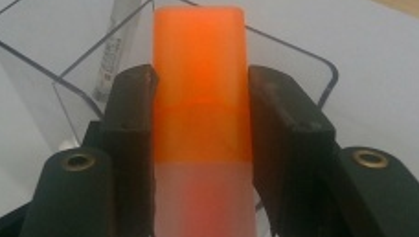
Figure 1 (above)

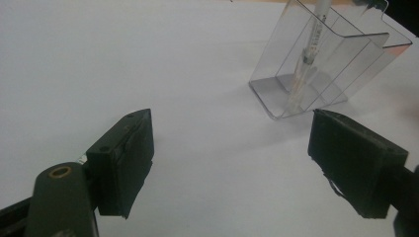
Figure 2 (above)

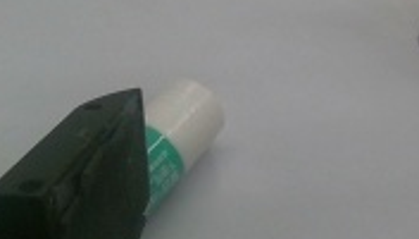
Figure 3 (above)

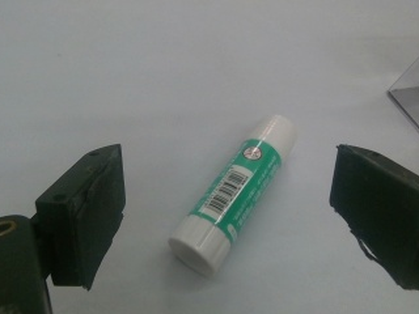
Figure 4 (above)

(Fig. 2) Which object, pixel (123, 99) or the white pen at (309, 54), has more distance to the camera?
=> pixel (123, 99)
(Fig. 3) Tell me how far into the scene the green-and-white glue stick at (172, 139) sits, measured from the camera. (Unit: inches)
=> 6.8 inches
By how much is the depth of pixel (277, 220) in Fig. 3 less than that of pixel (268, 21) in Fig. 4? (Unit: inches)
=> 3.7 inches
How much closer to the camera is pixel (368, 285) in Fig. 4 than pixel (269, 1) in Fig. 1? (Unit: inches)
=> 6.7 inches
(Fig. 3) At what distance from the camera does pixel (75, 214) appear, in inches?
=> 2.7 inches
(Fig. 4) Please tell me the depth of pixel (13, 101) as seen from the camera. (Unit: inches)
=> 6.7 inches
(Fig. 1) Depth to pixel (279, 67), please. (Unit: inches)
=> 6.0 inches
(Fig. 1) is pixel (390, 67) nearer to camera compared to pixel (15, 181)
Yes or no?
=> no
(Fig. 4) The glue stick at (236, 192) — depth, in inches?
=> 5.4 inches
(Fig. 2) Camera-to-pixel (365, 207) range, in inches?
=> 2.8 inches
